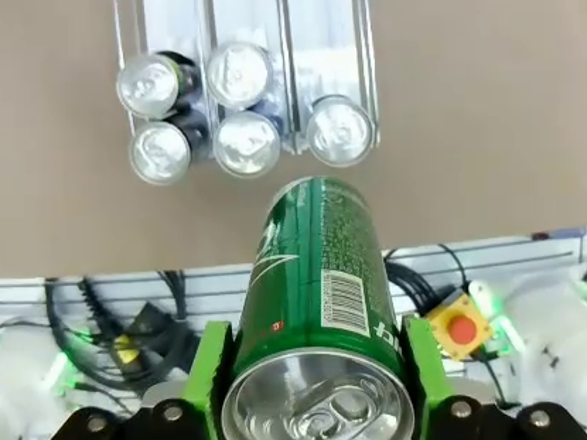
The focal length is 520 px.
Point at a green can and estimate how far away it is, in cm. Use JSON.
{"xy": [318, 412], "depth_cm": 11.4}
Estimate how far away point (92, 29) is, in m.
0.495
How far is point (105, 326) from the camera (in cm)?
71.1
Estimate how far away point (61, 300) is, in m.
0.707
